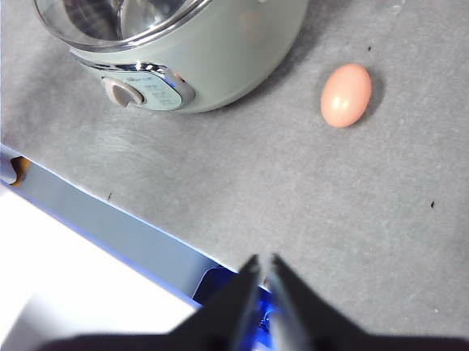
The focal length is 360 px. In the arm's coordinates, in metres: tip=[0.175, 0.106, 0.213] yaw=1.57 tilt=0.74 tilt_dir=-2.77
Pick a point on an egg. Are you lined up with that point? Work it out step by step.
Egg: pixel (346, 92)
Going straight down, the gripper lands at: (337, 291)
Gap right in the picture ≈ 0.023 m
Gap up in the picture ≈ 0.167 m
Picture right, in the arm's axes = (cos(yaw), sin(yaw)) = (cos(1.57), sin(1.57)) = (0.001, 1.000)
Picture up, in the arm's axes = (-sin(yaw), cos(yaw)) = (-1.000, 0.001)
Move = gap right · picture right + gap up · picture up = 0.023 · (0.001, 1.000) + 0.167 · (-1.000, 0.001) = (-0.167, 0.023) m
Goal = tip + move = (0.175, 0.106) + (-0.167, 0.023) = (0.008, 0.129) m
Length of the move = √((-0.167)² + 0.023²) = 0.169 m
Lined up (within 0.02 m)? 0.169 ≥ 0.02, so no
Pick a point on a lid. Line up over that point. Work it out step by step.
Lid: pixel (91, 24)
Going straight down, the gripper lands at: (337, 291)
Gap right in the picture ≈ -0.216 m
Gap up in the picture ≈ 0.253 m
Picture right, in the arm's axes = (cos(yaw), sin(yaw)) = (cos(1.57), sin(1.57)) = (0.001, 1.000)
Picture up, in the arm's axes = (-sin(yaw), cos(yaw)) = (-1.000, 0.001)
Move = gap right · picture right + gap up · picture up = -0.216 · (0.001, 1.000) + 0.253 · (-1.000, 0.001) = (-0.253, -0.216) m
Goal = tip + move = (0.175, 0.106) + (-0.253, -0.216) = (-0.078, -0.110) m
Length of the move = √((-0.253)² + (-0.216)²) = 0.333 m
Lined up already (within 0.02 m)? 0.333 ≥ 0.02, so no
